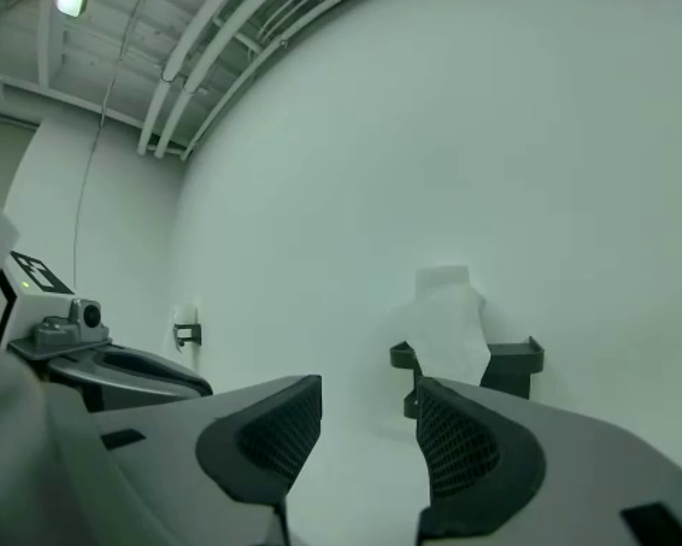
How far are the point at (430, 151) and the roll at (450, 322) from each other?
About 12.1 in apart.
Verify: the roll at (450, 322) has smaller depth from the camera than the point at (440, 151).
yes
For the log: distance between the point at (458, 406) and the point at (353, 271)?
It's about 13.7 in.
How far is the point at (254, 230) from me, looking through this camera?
Its depth is about 26.0 in.
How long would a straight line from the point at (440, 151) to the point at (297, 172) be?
I get 15.2 in.
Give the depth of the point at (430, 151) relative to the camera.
The depth is 13.0 in.
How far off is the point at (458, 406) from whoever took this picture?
2.4 in, roughly.
